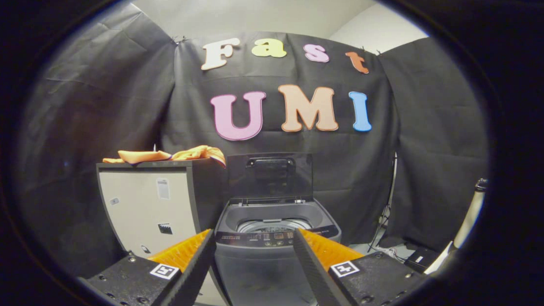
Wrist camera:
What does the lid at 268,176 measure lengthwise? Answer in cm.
33.4 centimetres

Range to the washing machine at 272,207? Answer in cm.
60.7 centimetres

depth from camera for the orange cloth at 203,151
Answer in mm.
463 millimetres

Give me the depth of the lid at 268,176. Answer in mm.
629 millimetres

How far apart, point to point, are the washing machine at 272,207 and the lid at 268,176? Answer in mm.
141 millimetres

